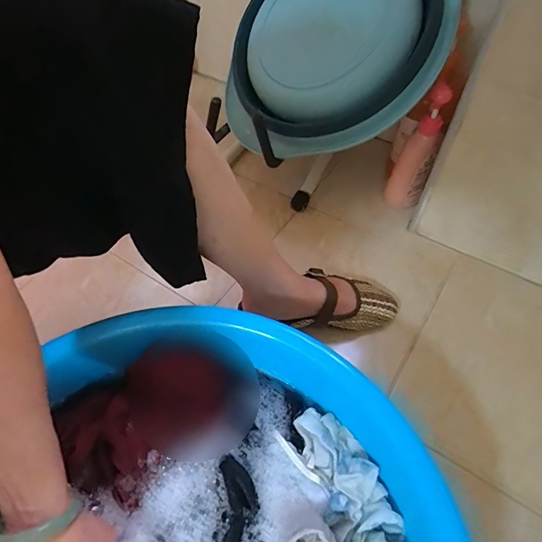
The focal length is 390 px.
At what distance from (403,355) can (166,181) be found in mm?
428

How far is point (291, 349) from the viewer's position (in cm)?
41.3

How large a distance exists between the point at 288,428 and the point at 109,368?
21.2 centimetres

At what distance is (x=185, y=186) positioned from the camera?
37.3 centimetres

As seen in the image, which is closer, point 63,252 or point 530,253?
point 63,252

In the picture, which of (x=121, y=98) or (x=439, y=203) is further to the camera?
(x=439, y=203)

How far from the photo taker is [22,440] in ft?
0.96

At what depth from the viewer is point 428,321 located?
0.62 m

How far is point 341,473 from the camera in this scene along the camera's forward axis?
374 millimetres

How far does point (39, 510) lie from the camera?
303 millimetres

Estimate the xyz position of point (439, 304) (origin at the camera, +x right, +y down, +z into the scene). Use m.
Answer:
(0.277, 0.055, 0.637)

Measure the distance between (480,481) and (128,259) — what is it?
631 mm

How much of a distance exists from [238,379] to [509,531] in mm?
363

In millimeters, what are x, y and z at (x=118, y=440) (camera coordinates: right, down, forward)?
(-143, 159, 363)

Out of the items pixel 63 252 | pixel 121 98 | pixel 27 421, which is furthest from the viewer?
pixel 63 252

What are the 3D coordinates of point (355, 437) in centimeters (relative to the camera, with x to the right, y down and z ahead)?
(8.8, 17.2, 39.9)

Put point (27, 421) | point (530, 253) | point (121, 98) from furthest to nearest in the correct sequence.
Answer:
1. point (530, 253)
2. point (121, 98)
3. point (27, 421)

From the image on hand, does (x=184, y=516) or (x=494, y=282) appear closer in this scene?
(x=184, y=516)

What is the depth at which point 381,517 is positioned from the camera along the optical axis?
348 millimetres

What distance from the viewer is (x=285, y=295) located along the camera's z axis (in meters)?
0.53

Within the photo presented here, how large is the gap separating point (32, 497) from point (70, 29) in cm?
37.0

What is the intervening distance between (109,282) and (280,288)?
12.94 inches

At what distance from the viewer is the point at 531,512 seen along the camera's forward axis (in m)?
0.46
